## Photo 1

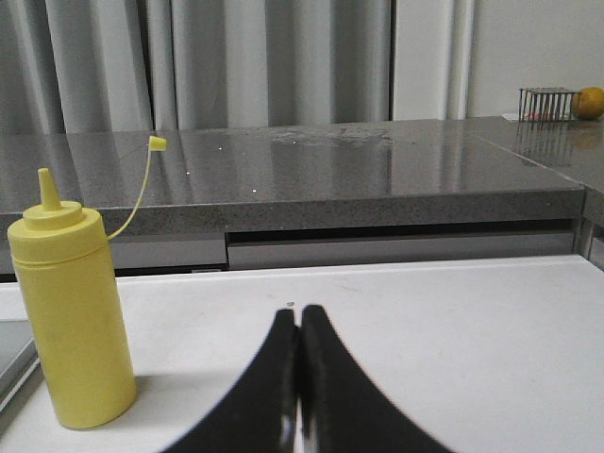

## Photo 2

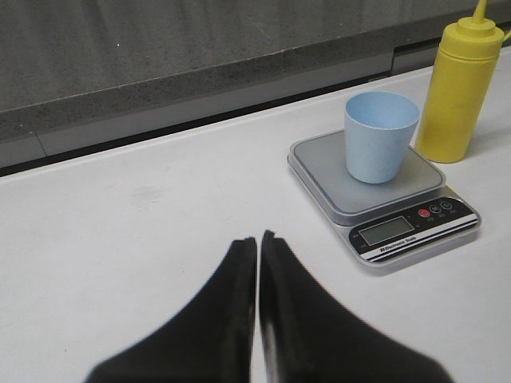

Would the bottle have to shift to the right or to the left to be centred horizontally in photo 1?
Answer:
Right.
